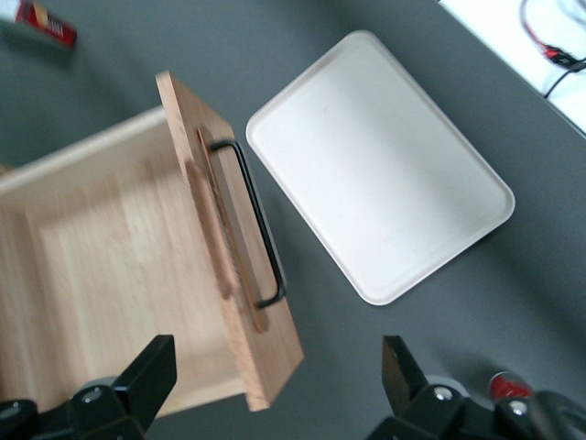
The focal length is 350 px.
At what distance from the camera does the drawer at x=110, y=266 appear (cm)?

Approx. 42.7cm

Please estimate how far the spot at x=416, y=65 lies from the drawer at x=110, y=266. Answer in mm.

Approx. 536mm

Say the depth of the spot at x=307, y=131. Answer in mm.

Approx. 597mm

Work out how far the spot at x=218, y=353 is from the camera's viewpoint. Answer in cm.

Approx. 38.2cm

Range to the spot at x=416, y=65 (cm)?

Approx. 56.3cm

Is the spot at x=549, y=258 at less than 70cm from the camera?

Yes

